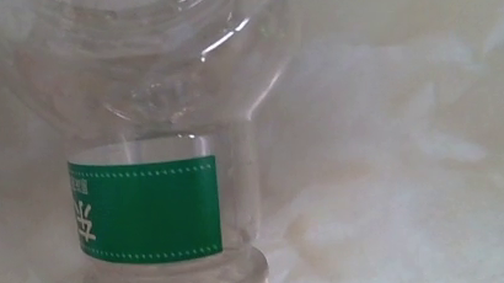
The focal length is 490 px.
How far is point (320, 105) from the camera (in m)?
0.130
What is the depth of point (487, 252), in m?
0.133
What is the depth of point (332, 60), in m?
0.129
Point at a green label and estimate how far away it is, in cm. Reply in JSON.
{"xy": [154, 213], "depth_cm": 8.7}
